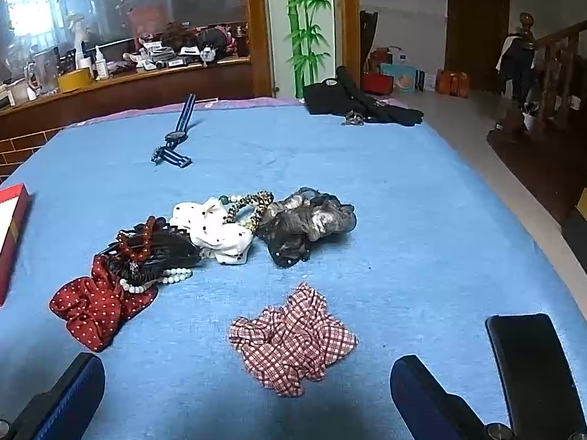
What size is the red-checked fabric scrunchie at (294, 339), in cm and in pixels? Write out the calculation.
Physical size ≈ 6.9 cm
Edge pixels: (265, 308), (322, 379)
Size in the image = √((322 − 265)² + (379 − 308)²) = 91 px
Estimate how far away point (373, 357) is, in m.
0.255
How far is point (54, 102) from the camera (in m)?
0.897
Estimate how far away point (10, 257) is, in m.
0.383
